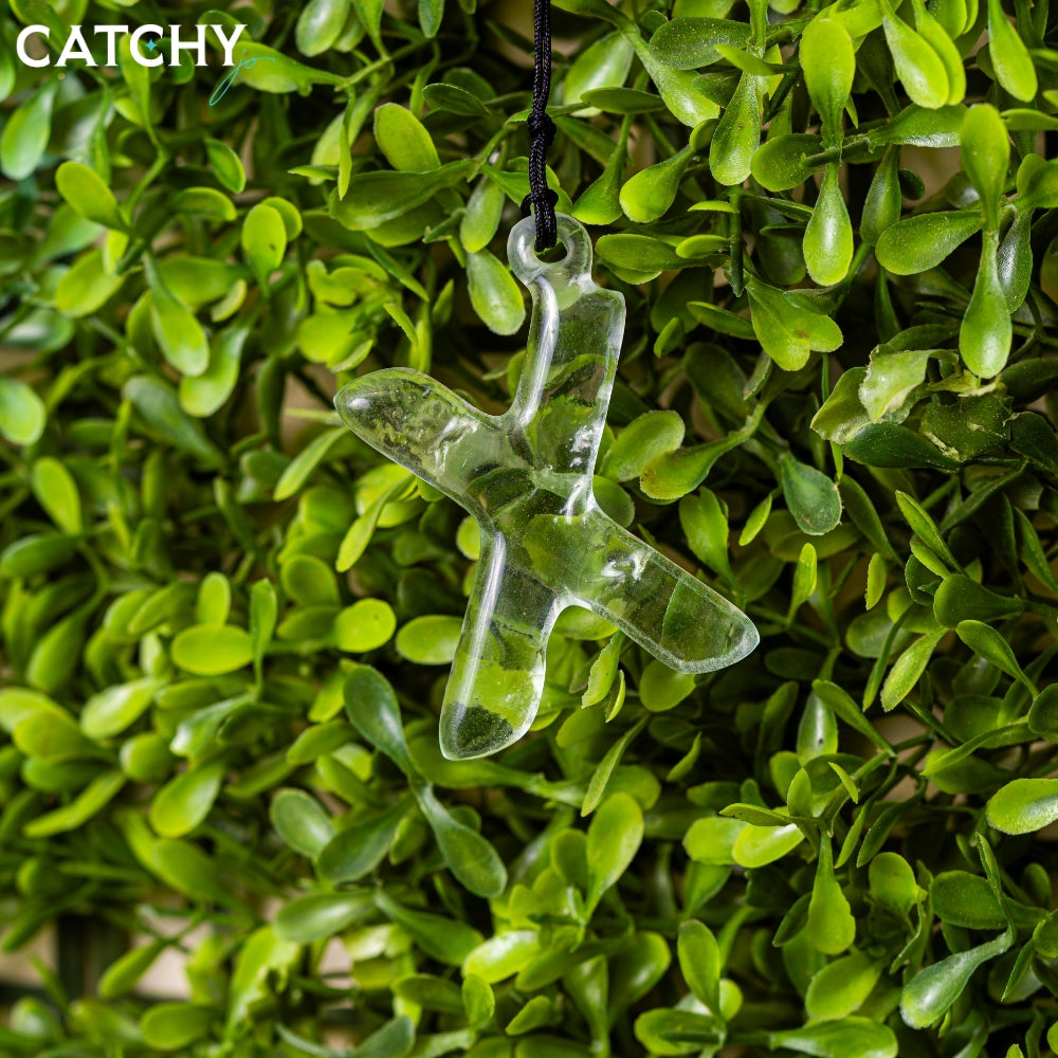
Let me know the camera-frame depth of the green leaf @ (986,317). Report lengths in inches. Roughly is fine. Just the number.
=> 8
